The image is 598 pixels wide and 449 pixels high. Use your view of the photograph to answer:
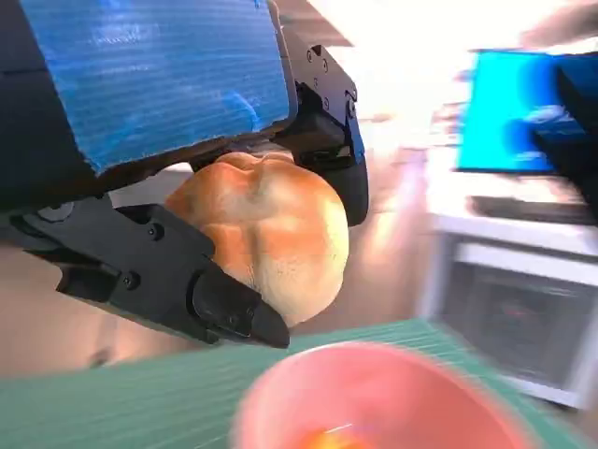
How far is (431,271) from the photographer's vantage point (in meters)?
1.135

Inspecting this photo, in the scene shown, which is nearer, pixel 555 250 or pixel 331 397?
pixel 331 397

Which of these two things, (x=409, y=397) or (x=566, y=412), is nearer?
(x=409, y=397)

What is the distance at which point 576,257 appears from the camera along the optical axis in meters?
0.896

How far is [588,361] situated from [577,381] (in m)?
0.078

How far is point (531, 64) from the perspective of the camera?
89.3 centimetres

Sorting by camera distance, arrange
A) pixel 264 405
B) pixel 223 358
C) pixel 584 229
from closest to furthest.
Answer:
1. pixel 264 405
2. pixel 223 358
3. pixel 584 229

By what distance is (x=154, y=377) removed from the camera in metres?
0.412

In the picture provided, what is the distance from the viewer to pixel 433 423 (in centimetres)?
29.9

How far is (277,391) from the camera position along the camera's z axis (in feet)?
1.017

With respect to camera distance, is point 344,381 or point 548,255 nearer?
point 344,381

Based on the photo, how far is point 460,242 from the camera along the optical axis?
99.4cm

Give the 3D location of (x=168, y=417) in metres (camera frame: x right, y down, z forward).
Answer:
(-0.128, 0.189, 0.360)

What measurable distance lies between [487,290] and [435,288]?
0.491 ft

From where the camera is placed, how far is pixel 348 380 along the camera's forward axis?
33.5 centimetres

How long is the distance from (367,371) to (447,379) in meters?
0.069

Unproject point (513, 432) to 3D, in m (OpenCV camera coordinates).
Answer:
(0.152, 0.144, 0.255)

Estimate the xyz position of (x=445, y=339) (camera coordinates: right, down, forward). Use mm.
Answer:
(213, 162, 526)

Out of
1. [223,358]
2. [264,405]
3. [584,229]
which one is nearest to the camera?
[264,405]

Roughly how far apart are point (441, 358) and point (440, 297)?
73.2 centimetres

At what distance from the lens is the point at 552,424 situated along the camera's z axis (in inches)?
15.10

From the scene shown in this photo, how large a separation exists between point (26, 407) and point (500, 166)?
1065 millimetres

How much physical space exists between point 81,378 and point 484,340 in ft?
3.782
